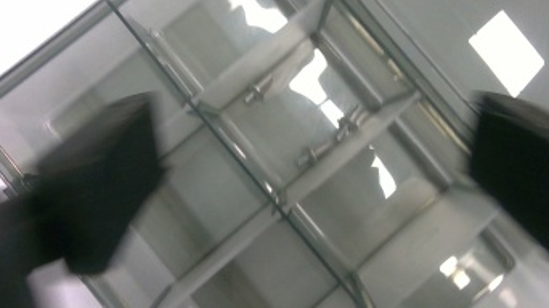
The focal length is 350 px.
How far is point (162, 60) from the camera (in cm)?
16.2
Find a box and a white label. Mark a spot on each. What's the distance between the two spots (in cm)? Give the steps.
Box: pixel (286, 140), depth ≈ 16.1 cm
White label: pixel (506, 50), depth ≈ 16.5 cm
Difference across the image ≈ 11.3 cm
Depth difference = 16.5 − 16.1 = 0.4 cm
Distance = √(difference across the image² + depth difference²) = √(11.3² + 0.4²) = 11.3 cm
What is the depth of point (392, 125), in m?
0.16
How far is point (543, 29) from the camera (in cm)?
16.6
